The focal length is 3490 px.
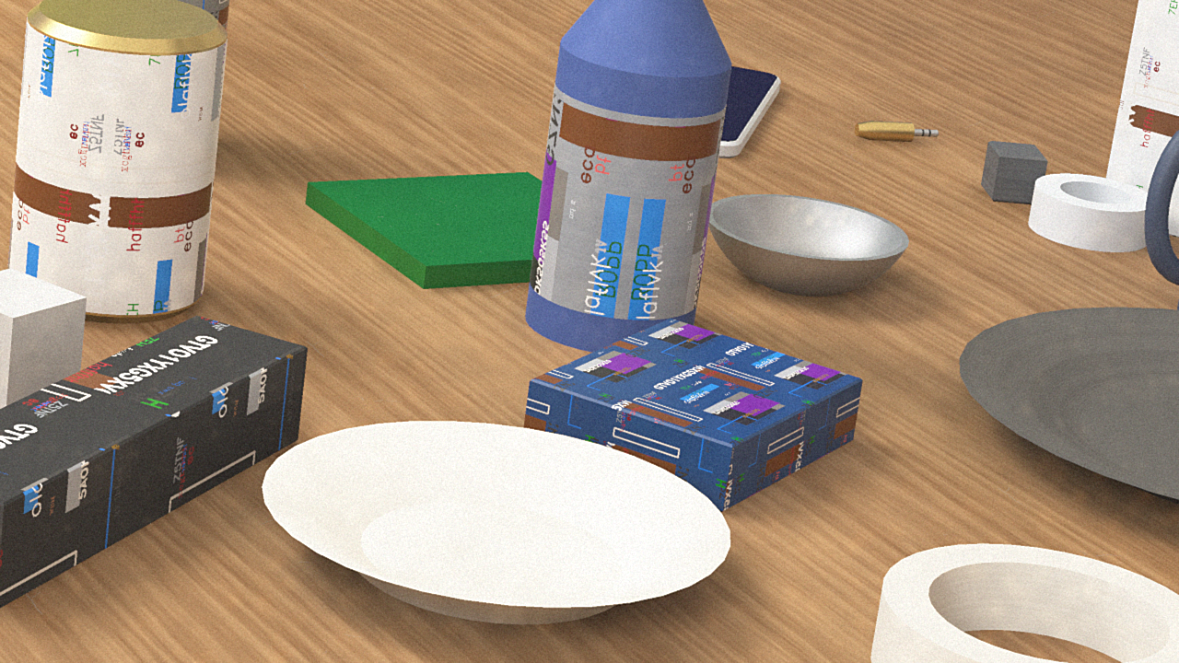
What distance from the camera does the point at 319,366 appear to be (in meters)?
1.28

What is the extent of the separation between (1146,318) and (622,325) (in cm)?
22.5

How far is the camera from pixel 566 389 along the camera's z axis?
1.22 m

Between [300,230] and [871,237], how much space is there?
24.0cm

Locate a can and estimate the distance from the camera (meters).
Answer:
(118,153), 1.271 meters

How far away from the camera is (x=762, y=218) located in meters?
1.48

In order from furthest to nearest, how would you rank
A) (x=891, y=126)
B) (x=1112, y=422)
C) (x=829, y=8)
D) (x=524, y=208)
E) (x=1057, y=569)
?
(x=829, y=8)
(x=891, y=126)
(x=524, y=208)
(x=1112, y=422)
(x=1057, y=569)

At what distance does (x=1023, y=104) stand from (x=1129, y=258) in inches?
9.72

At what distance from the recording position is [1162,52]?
1.57 m

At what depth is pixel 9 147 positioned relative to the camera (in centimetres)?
148.7

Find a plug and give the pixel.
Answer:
(891, 131)

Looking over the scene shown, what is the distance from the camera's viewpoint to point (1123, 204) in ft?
5.10

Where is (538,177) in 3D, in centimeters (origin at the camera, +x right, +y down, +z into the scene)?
(-2.3, -6.8, 154.5)

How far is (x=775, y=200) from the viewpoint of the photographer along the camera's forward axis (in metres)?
1.48

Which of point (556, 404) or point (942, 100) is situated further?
point (942, 100)

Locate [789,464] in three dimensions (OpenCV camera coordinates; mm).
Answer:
(71, 47, 1235)

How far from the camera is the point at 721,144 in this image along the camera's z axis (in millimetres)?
1608

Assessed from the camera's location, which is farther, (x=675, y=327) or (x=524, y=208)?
(x=524, y=208)

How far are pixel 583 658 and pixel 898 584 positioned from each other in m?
0.10
